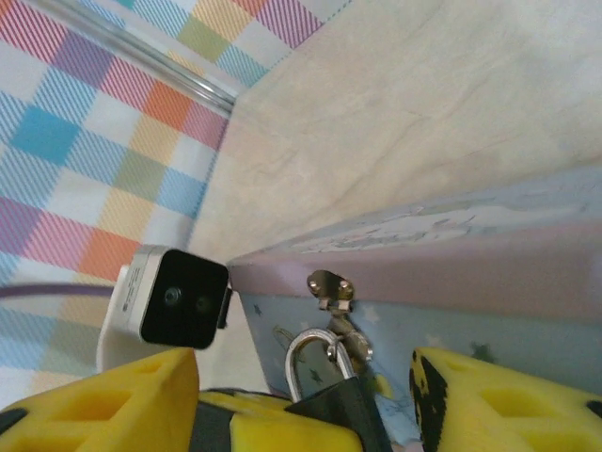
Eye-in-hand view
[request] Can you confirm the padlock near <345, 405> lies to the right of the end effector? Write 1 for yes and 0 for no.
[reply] 1
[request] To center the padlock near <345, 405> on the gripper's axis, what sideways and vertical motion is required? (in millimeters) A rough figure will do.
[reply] Right: 14 mm, down: 26 mm
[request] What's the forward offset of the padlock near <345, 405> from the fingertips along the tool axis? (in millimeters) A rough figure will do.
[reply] Roughly 9 mm
